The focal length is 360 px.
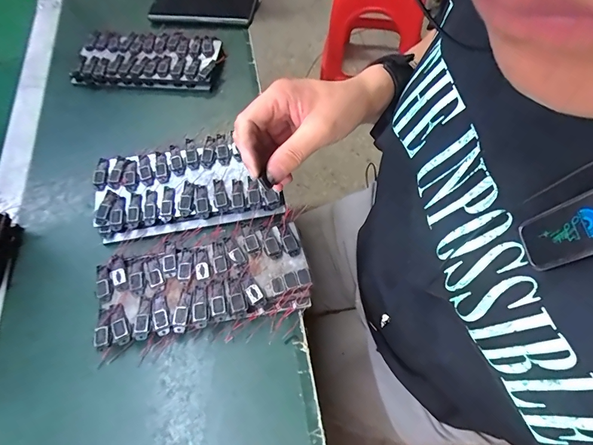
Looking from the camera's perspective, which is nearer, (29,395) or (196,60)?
(29,395)

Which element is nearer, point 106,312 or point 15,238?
point 106,312

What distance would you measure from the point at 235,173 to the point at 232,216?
1.93 inches

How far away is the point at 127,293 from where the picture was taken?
348 mm

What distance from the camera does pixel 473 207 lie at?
0.236m

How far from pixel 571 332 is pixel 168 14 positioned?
2.009 ft

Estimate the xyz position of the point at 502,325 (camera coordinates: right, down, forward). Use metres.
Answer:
(0.119, 0.059, 0.210)

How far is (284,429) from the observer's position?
314 millimetres

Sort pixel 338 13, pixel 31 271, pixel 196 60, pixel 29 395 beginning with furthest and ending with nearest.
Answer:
pixel 338 13 → pixel 196 60 → pixel 31 271 → pixel 29 395

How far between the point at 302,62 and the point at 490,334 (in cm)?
160.4

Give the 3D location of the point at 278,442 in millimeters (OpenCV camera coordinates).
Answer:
(-15, 187, 310)

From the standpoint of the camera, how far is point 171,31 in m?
0.526

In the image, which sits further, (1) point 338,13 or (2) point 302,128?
(1) point 338,13

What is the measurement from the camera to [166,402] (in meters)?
0.325

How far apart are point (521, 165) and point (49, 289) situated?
0.461 meters

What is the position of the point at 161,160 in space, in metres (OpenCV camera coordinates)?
(-0.151, -0.069, 0.407)

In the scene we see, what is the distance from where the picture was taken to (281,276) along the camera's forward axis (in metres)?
0.348

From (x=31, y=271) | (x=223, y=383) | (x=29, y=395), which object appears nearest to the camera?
(x=223, y=383)

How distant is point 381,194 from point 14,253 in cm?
38.7

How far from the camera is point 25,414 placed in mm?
346

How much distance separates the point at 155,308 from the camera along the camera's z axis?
0.339 m

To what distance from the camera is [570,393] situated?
0.191 metres

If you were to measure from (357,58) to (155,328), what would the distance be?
150.2cm
